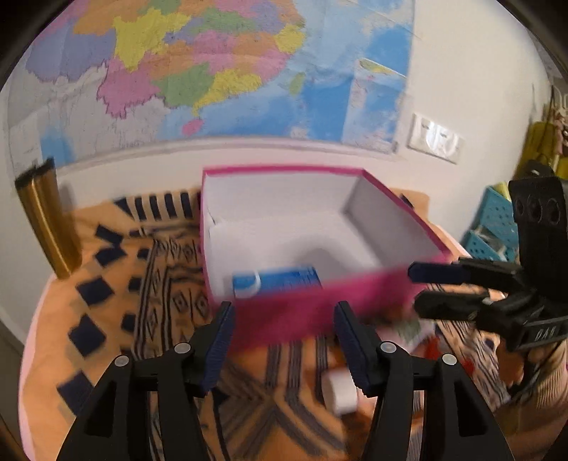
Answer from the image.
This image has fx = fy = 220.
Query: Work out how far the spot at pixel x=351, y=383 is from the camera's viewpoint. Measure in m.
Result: 0.168 m
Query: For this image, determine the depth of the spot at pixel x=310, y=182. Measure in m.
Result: 0.368 m
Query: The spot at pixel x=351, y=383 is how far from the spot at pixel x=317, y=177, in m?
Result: 0.319 m
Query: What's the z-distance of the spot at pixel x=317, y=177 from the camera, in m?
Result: 0.366 m
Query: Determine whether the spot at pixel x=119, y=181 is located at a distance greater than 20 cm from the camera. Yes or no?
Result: yes
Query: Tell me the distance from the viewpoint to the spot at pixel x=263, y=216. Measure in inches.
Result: 15.3 in
